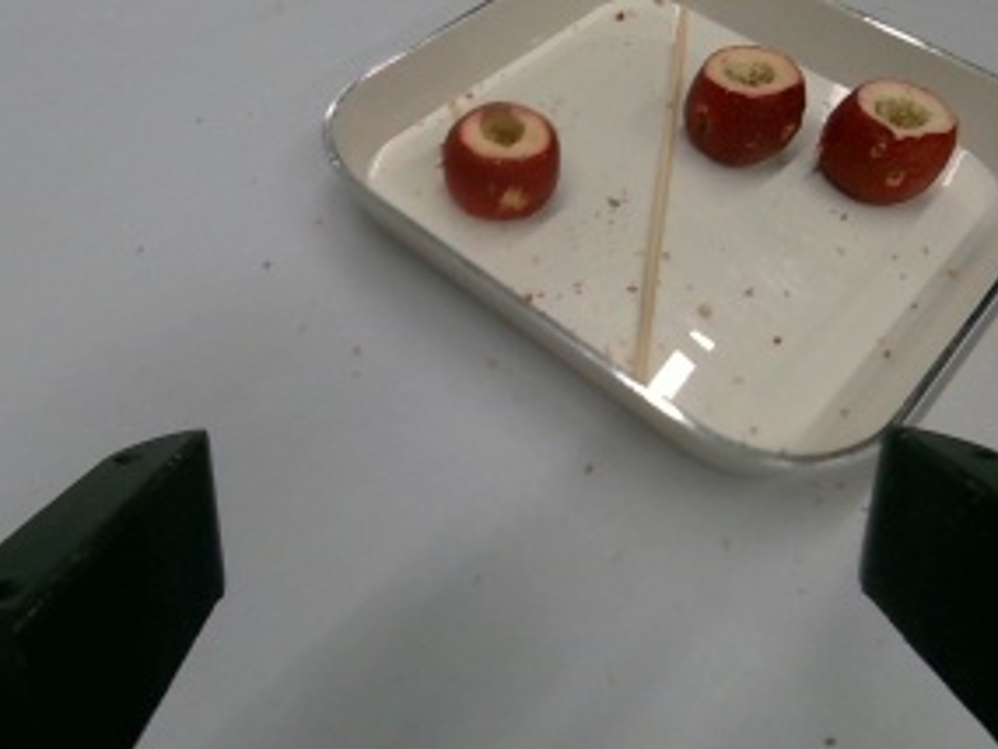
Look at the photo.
The width across the red fruit @ [887, 145] works out to 1.2 in.
The real-world distance between the thin wooden skewer @ [646, 316] and the red fruit @ [887, 145] is approximately 3.0 in.
